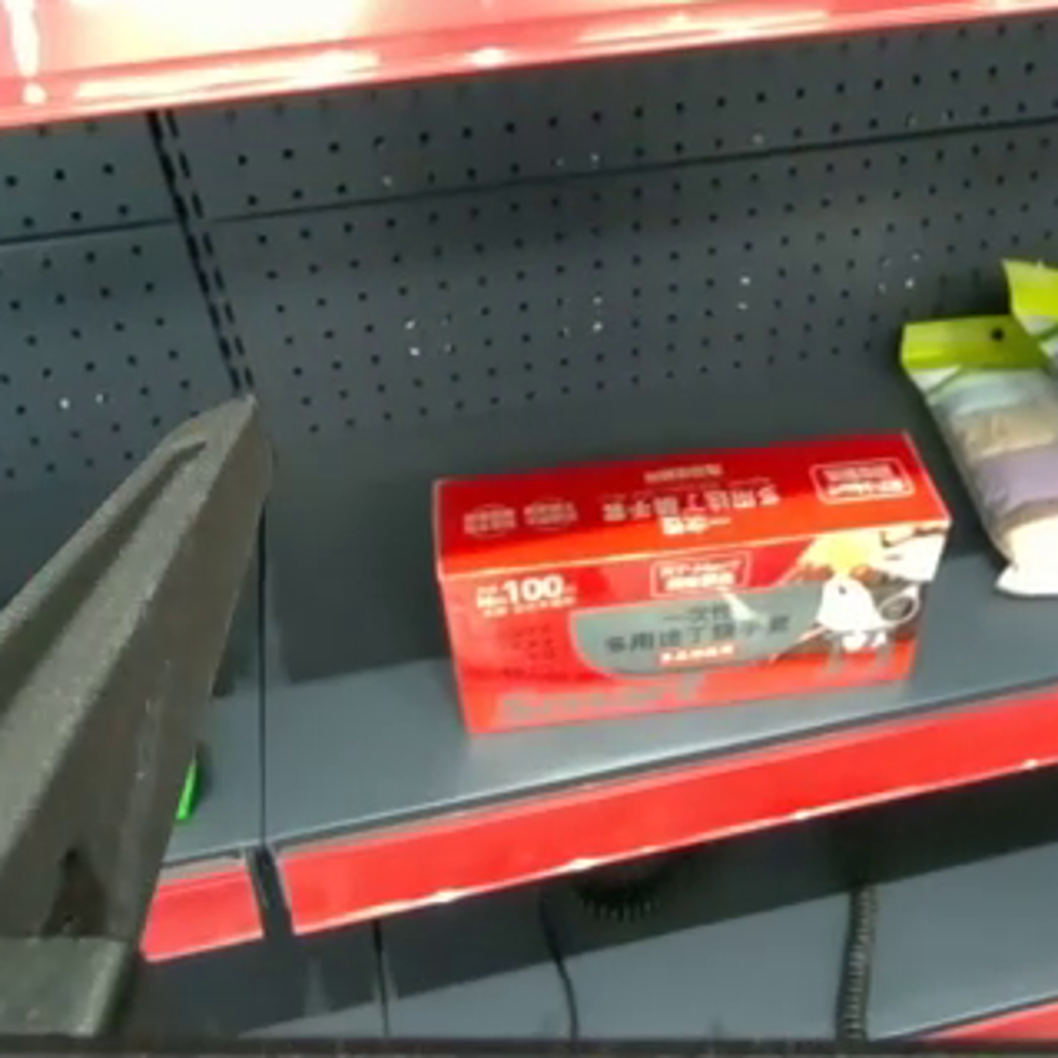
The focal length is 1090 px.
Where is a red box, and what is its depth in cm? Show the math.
Position in the image: (701, 578)
Endpoints: (445, 607), (936, 555)
Size in pixels = √((936 − 445)² + (607 − 555)²) = 494 px
True size ≈ 23.3 cm
Depth = focal length × true size / size in pixels = 1090 × 23.3 / 494 = 51.4 cm
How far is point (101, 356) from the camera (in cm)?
67.8
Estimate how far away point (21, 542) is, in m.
0.690
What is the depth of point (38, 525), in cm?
70.0
